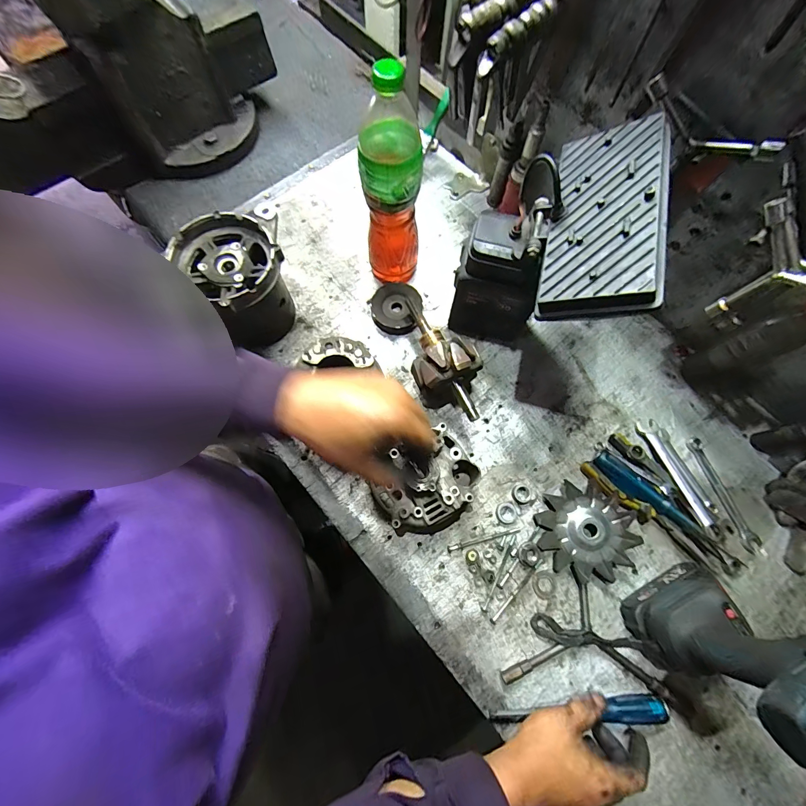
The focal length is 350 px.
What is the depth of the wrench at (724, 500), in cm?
48.4
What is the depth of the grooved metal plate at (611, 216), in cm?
34.4
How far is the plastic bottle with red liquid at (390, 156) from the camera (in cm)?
46.7
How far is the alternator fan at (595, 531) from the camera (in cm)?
45.2
